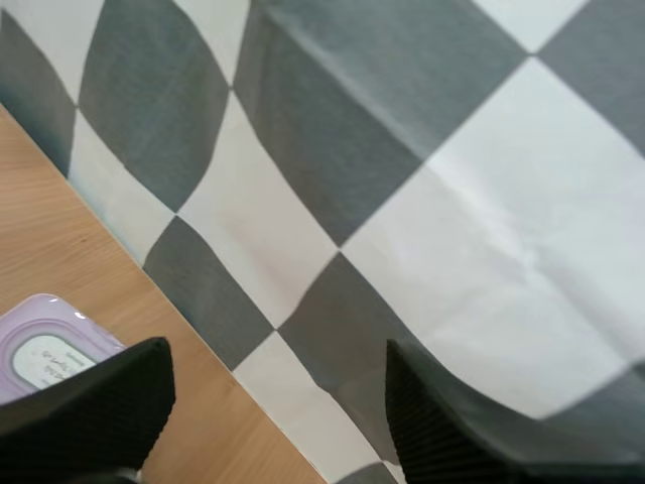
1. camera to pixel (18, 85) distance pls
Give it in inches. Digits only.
17.8
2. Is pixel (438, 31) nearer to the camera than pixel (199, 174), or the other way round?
pixel (438, 31)
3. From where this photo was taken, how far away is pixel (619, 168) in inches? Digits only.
7.9
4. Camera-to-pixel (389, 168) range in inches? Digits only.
9.3
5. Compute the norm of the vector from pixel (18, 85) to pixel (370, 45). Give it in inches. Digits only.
17.8
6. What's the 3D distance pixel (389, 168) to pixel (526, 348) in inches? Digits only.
5.3
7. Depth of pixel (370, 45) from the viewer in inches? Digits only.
8.9
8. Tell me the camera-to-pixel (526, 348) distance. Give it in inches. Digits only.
9.0
